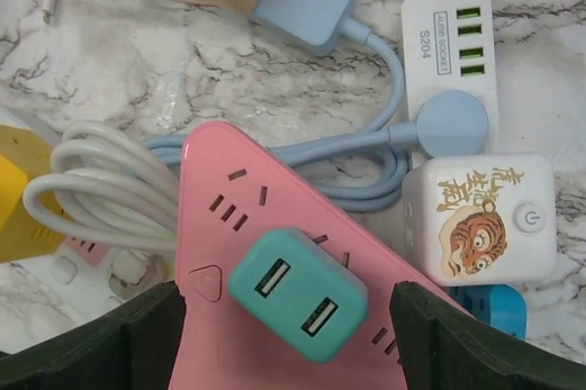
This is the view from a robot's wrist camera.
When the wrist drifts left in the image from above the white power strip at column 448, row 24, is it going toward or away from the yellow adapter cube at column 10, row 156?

toward

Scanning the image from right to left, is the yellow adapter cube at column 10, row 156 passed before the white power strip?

no

